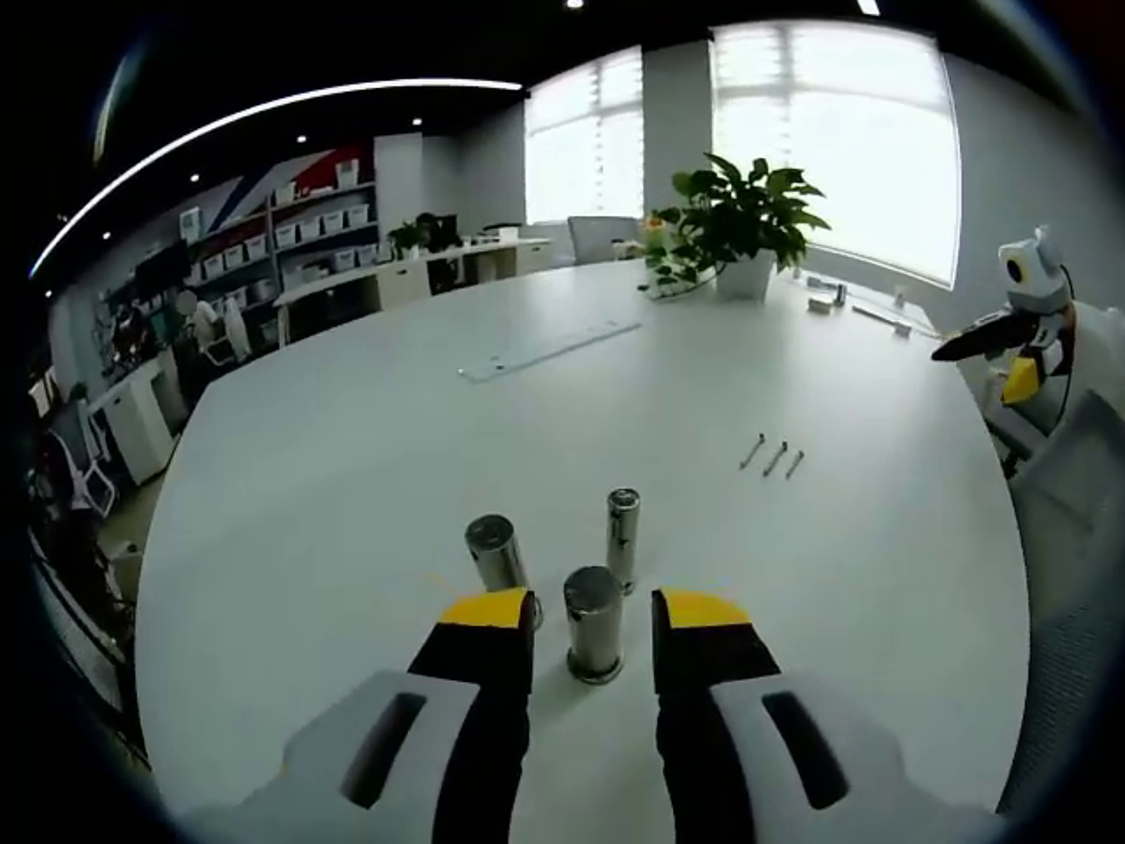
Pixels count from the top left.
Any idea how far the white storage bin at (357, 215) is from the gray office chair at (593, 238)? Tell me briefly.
Looks like 3.953 metres.
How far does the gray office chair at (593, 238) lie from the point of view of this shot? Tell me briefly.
Maybe 1.567 metres.
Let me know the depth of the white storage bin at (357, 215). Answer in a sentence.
It's about 3.475 metres away.
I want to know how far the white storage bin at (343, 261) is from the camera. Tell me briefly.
Looks like 3.570 metres.
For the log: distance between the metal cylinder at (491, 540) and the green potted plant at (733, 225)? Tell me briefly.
About 0.859 metres.
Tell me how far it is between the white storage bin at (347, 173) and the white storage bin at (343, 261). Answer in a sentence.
The distance is about 1.228 metres.
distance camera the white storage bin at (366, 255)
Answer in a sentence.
I'd estimate 3.756 metres.
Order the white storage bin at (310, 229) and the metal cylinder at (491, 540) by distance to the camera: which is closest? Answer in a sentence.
The metal cylinder is nearer.
